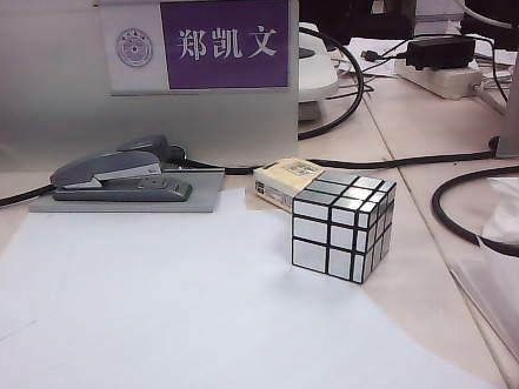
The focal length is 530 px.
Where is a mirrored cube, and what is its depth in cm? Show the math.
Location: (341, 221)
Endpoints: (330, 274), (351, 174)
Apparent span = sqrt((351 - 330)^2 + (274 - 174)^2) = 102 px
Actual span ≈ 7.7 cm
Distance = focal length * actual span / apparent span = 530 * 7.7 / 102 = 40.0 cm
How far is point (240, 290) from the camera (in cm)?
38.6
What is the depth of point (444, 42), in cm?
73.6
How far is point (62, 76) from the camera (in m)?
0.548
